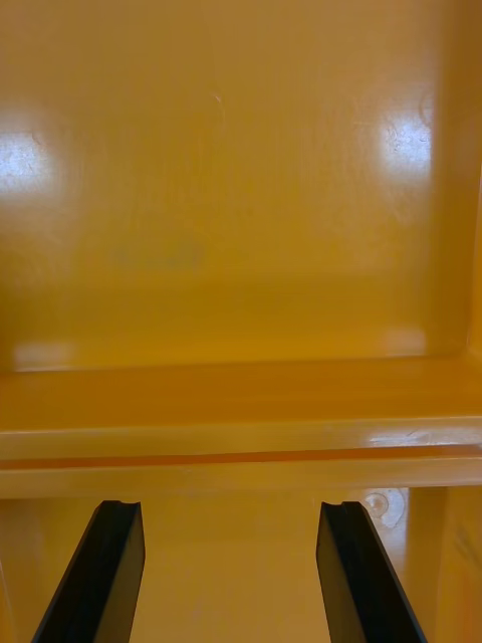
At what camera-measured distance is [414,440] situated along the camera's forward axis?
176mm

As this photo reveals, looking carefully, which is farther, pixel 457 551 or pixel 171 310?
pixel 457 551

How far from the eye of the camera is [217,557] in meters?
0.267

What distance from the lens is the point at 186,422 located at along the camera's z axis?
177 mm

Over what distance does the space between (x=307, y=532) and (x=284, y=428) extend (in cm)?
13.1

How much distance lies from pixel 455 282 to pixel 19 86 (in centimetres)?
25.8

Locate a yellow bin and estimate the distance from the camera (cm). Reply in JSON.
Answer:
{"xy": [242, 202], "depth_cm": 21.5}

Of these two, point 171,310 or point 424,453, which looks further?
point 171,310

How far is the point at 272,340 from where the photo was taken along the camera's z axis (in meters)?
0.232

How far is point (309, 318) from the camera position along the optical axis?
0.229m

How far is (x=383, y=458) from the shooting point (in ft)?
0.609

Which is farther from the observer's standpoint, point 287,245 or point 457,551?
point 457,551

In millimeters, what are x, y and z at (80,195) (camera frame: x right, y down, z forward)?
(-83, -69, 215)

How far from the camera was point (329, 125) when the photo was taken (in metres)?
0.205

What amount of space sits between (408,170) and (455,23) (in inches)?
2.77

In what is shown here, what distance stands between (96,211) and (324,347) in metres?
0.150

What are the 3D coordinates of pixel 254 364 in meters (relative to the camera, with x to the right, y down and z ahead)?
(0.013, 0.025, 0.236)

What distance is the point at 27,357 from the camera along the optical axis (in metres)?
0.237
